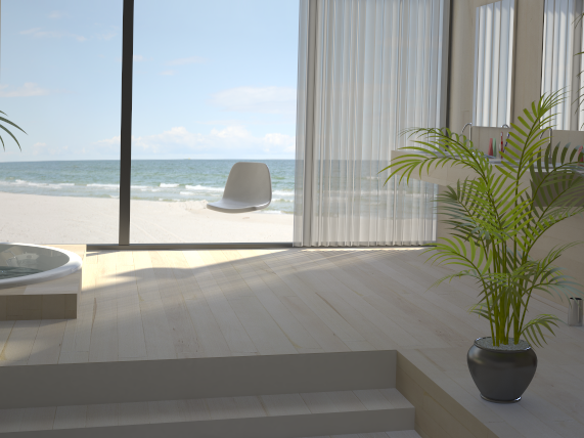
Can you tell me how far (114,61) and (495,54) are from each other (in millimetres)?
11494

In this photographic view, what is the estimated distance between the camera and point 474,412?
321 cm

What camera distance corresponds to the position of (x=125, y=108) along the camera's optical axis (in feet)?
21.7

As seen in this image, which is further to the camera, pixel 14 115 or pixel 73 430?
pixel 14 115

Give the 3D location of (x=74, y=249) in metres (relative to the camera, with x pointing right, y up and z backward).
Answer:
(-1.39, -0.19, -5.94)

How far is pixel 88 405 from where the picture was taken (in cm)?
380

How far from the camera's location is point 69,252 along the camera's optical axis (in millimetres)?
5609

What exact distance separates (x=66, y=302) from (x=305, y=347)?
49.6 inches

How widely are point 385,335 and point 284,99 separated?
1296cm

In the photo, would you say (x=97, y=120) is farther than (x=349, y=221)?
Yes

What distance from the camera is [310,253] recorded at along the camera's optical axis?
22.2 feet

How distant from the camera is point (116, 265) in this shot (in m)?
6.10

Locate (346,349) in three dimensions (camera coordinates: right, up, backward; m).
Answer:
(0.24, -0.57, -4.05)

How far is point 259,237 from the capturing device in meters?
17.3

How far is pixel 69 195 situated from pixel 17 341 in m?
12.8

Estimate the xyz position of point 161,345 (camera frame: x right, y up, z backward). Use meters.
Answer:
(-0.57, -0.55, -4.09)

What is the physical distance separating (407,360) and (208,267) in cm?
243

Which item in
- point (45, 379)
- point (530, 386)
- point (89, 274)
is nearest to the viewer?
point (530, 386)

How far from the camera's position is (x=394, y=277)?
581 centimetres

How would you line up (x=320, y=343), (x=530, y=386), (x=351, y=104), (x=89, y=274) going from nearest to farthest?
(x=530, y=386) < (x=320, y=343) < (x=89, y=274) < (x=351, y=104)

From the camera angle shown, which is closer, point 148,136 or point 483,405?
point 483,405

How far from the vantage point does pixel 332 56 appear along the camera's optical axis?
6.73m

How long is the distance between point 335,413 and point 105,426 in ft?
2.95
